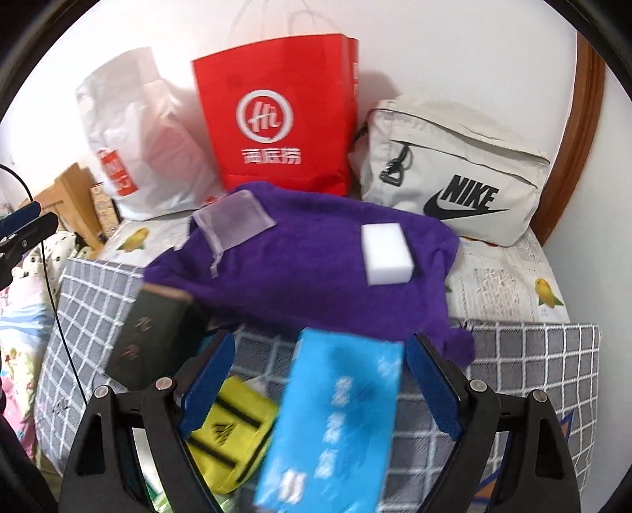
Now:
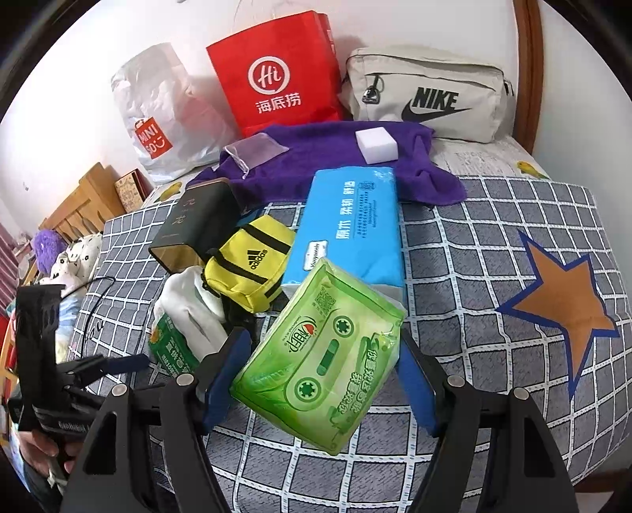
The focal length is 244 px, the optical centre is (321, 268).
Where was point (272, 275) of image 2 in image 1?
[243, 453]
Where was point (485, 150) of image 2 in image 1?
[507, 262]
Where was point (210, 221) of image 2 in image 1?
[168, 363]
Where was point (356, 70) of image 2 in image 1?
[379, 129]
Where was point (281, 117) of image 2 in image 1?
[272, 174]
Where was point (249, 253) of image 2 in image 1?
[215, 427]
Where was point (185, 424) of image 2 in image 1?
on the gripper
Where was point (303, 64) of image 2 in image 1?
[313, 110]
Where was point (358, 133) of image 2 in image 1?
[365, 229]
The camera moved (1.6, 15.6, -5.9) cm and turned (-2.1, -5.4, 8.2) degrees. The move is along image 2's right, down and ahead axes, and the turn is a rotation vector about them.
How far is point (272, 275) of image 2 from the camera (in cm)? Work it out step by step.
Match in image 1: (243, 453)
Lens distortion: too large to triangulate
Depth by eye ≈ 22.8 cm
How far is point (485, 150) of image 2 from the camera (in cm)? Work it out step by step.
Match in image 1: (507, 262)
Lens distortion: too large to triangulate
Depth by eye ≈ 34.2 cm
